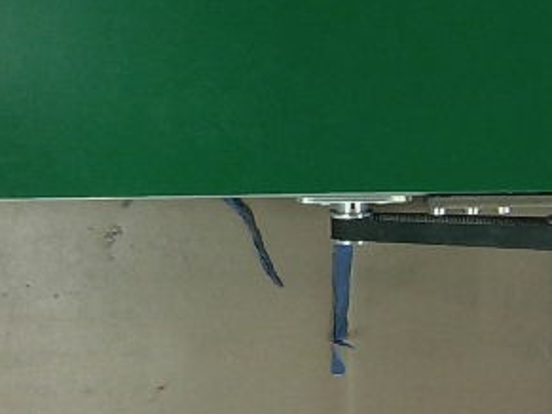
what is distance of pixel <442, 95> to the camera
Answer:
About 37.2 cm
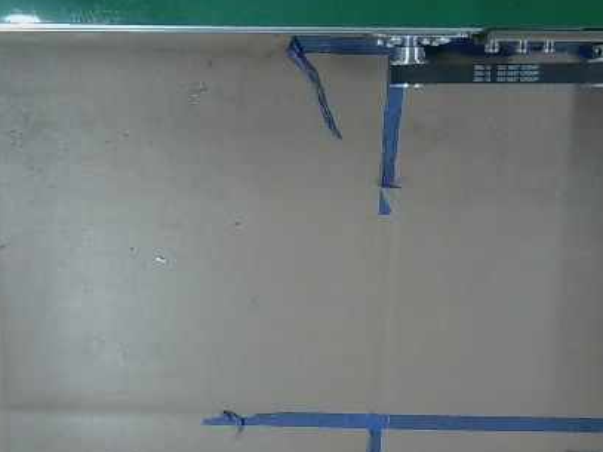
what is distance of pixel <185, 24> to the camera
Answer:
About 34.1 cm
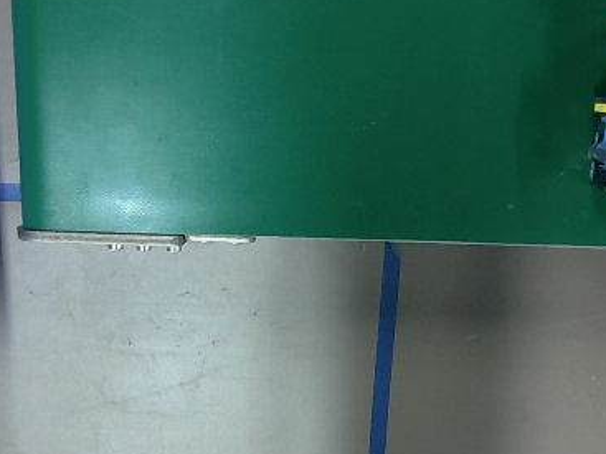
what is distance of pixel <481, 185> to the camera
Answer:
About 36.3 cm
